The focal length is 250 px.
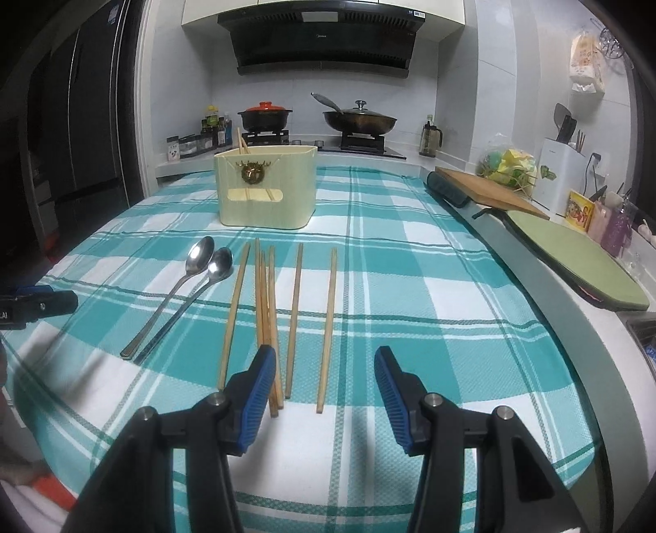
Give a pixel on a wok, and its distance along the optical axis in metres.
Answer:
[360,119], 0.820 metres

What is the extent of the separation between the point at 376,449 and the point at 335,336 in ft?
0.352

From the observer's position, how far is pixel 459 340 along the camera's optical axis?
8.48 inches

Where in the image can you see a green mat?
(574,263)

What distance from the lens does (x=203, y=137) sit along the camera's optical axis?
3.087 feet

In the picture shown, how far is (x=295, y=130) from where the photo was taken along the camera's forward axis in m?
1.197

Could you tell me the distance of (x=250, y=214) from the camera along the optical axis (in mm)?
390

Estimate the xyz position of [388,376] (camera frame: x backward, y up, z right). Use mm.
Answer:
(-90, -35, 25)

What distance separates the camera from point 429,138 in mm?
1038

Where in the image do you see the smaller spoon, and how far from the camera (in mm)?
(219, 263), 282 mm

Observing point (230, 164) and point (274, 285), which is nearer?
point (274, 285)

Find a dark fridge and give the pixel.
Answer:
[82,123]

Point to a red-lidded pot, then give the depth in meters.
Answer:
[265,117], 0.881 meters

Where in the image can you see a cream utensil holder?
[267, 189]

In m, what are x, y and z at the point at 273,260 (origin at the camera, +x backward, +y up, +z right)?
(-0.312, 0.029, -0.064)

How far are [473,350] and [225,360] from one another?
0.223 metres

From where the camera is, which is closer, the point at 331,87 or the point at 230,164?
the point at 230,164

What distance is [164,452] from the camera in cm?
5.5

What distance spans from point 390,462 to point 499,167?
89.4cm

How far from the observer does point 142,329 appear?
0.676 ft

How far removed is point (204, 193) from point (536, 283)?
2.340ft

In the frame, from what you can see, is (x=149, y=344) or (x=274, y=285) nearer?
(x=149, y=344)

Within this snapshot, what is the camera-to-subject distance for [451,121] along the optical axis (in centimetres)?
87.4
